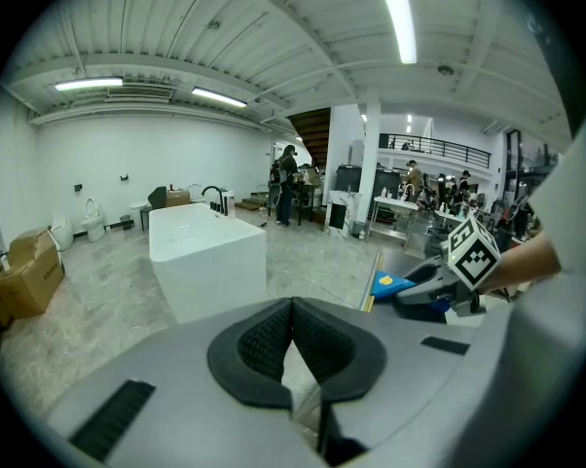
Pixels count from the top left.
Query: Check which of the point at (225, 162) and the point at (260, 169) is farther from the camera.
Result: point at (260, 169)
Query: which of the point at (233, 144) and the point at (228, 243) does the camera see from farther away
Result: point at (233, 144)
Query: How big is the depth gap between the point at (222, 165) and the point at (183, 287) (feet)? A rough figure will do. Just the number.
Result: 10
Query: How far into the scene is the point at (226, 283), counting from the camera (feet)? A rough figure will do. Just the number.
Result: 3
